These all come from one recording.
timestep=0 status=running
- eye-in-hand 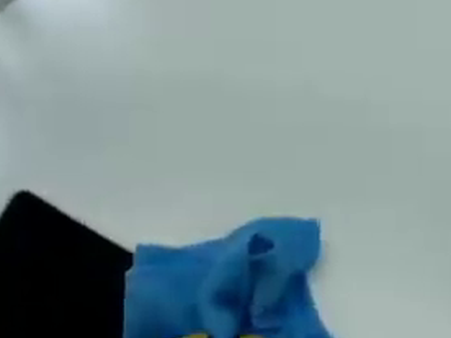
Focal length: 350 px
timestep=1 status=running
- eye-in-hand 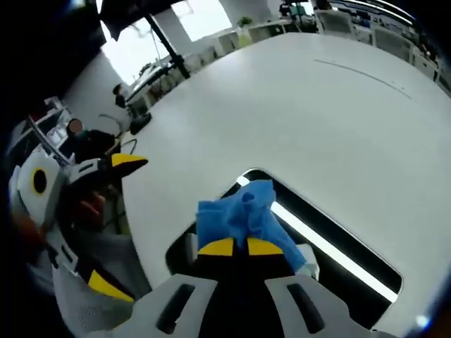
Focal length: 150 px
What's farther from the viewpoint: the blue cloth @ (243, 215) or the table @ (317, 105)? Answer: table
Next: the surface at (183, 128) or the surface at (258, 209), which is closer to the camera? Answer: surface at (258, 209)
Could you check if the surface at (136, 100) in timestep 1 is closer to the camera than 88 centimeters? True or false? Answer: False
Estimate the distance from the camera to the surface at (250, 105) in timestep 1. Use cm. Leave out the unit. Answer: 24.7
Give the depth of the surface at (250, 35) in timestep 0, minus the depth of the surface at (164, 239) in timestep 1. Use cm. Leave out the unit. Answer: 7.9
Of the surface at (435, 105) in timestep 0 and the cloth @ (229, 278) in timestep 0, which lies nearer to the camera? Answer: cloth @ (229, 278) in timestep 0
